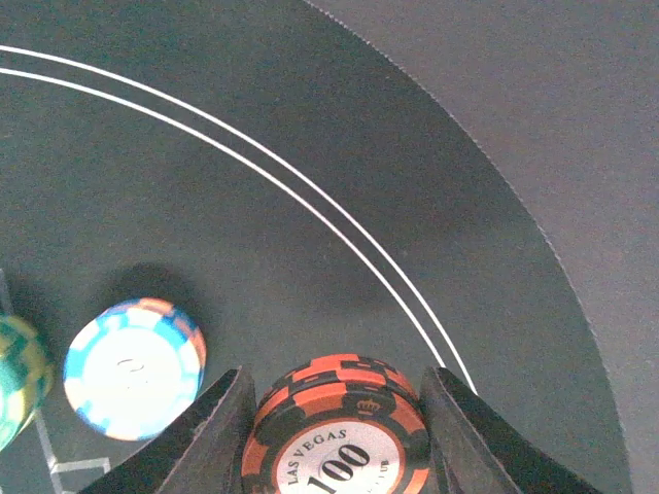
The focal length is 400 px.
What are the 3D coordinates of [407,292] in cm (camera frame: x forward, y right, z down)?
(13.6, 2.8, 1.5)

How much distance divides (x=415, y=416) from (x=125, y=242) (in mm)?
104

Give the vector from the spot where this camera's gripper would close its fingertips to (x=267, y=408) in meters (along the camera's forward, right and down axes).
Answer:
(-0.016, -0.014, -0.002)

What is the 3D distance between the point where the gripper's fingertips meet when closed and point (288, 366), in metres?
0.044

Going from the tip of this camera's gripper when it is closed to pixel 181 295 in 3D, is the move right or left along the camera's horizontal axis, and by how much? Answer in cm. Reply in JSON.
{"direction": "left", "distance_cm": 5.0}

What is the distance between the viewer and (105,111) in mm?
125

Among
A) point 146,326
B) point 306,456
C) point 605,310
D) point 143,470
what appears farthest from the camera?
point 605,310

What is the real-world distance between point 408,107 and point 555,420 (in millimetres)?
122

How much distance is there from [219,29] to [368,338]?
0.110 metres

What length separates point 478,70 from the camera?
13.0 centimetres

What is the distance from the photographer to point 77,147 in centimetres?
12.6

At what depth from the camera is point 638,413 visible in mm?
146

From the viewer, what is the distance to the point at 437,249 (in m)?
0.135

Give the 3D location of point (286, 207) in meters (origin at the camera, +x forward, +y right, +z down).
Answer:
(0.131, -0.013, -0.013)

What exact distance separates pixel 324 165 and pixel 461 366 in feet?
0.275

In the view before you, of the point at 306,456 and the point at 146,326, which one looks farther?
the point at 146,326

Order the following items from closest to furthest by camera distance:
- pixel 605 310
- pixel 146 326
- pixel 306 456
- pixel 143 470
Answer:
pixel 143 470 → pixel 306 456 → pixel 146 326 → pixel 605 310

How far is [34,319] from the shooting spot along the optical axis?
0.131 m

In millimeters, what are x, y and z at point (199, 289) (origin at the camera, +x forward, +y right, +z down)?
(132, -41, 14)

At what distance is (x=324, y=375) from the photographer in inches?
3.17

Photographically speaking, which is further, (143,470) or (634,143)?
(634,143)

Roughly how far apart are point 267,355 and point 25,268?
0.273 ft

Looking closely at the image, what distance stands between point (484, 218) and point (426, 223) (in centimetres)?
2.0

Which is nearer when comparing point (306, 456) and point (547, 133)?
point (306, 456)

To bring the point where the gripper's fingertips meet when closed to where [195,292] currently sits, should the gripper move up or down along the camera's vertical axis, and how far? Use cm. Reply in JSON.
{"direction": "up", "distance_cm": 1.9}

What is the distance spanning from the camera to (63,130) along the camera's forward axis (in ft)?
0.411

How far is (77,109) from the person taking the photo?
0.410 feet
